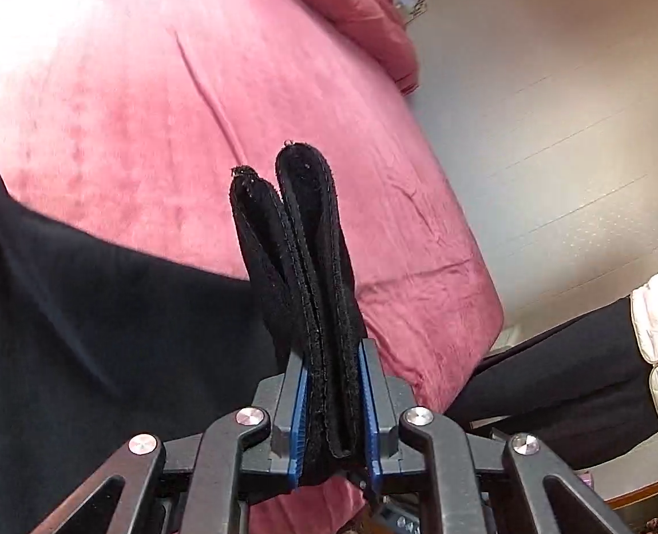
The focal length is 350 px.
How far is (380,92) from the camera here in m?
1.09

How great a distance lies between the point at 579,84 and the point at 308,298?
1.98 m

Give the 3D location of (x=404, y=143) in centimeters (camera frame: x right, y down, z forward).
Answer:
(23.0, -37.6, 102.1)

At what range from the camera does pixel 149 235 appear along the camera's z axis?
0.27 meters

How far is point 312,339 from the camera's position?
110 millimetres

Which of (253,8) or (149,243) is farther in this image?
(253,8)

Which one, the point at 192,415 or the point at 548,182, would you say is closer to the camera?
the point at 192,415

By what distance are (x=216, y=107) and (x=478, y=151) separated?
162.4 cm

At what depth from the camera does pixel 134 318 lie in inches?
9.05

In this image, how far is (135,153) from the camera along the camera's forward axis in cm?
27.7

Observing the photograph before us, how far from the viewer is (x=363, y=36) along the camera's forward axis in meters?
1.10

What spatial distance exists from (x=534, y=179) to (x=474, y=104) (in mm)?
544

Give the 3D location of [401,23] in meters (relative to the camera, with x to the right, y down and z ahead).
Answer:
(0.349, -1.167, 1.382)

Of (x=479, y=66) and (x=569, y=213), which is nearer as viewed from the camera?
(x=569, y=213)

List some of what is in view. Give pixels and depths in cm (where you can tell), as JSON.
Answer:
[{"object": "cloth", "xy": [26, 340]}, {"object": "pants", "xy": [306, 266]}, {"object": "pink bedspread", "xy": [141, 83], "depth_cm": 30.3}]

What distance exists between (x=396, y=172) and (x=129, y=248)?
716 mm

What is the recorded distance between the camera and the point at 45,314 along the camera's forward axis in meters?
0.17

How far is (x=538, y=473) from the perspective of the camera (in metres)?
0.05
